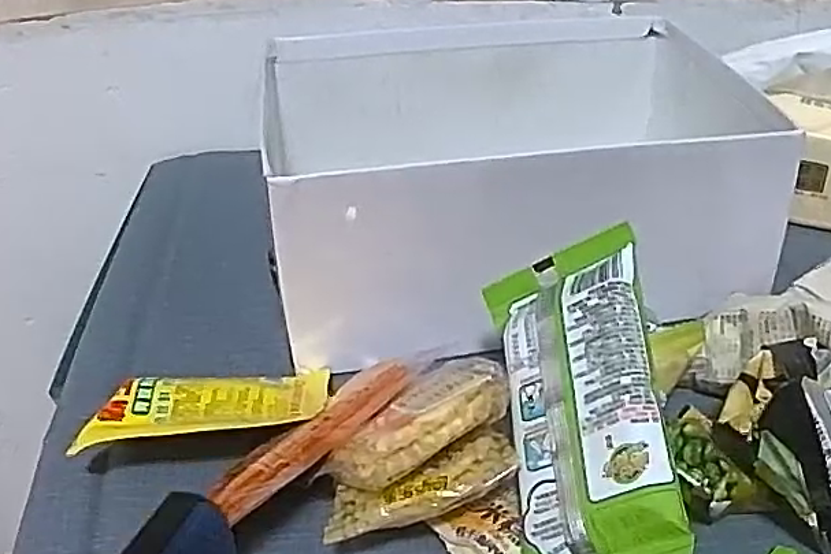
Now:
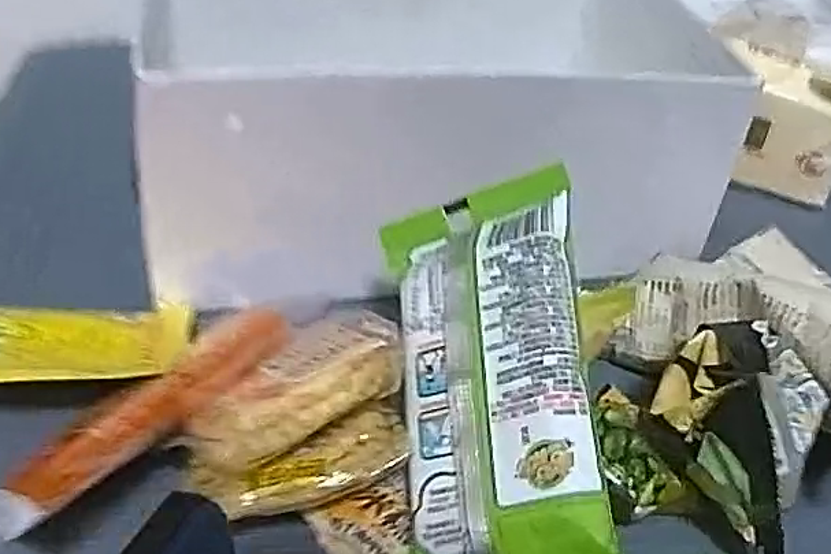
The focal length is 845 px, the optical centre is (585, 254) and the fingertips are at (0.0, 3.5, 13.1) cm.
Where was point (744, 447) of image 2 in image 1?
[795, 442]
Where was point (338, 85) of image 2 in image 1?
[438, 173]
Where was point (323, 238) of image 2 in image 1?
[434, 303]
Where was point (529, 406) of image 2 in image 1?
[611, 418]
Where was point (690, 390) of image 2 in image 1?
[751, 400]
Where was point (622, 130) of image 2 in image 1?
[678, 187]
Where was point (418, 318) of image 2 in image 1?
[518, 358]
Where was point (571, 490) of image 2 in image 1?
[648, 482]
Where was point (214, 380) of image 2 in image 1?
[352, 420]
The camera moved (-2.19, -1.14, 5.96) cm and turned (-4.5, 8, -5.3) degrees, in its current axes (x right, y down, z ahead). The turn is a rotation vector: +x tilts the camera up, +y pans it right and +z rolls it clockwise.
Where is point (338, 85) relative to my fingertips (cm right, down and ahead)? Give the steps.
Same point in image 1: (438, 173)
Lens distortion: too large to triangulate
Estimated depth ≈ 30.9 cm
Right of the camera ≈ -9.4 cm
Down from the camera ≈ -6.5 cm
From the fingertips = (right, down, depth) − fingertips = (-9.4, -6.5, 30.9) − (0.0, 3.5, 13.1) = (-9.4, -10.0, 17.8) cm
Between the fingers? no
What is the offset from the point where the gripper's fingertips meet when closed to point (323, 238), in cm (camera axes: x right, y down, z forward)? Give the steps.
Same point in image 1: (434, 303)
Lens distortion: small
Without the rotation = (434, 303) rotated by (4.5, -8, 5.3) degrees = (308, 217)
Disparity in y = 217 − 238 = -21 px
Pixels from centre = 217 − 254 = -37 px
Depth = (focal length × move down − pixels from centre × move ahead) / disparity = (845 × (-1.14) − (-37) × 5.96) / (-21) = (-963.3 − (-220.52)) / (-21) = -742.78 / (-21) = 35.4 cm
Right of the camera ≈ -11.3 cm
Down from the camera ≈ -0.7 cm
From the fingertips = (right, down, depth) − fingertips = (-11.3, -0.7, 35.4) − (0.0, 3.5, 13.1) = (-11.3, -4.2, 22.3) cm
Between the fingers? no
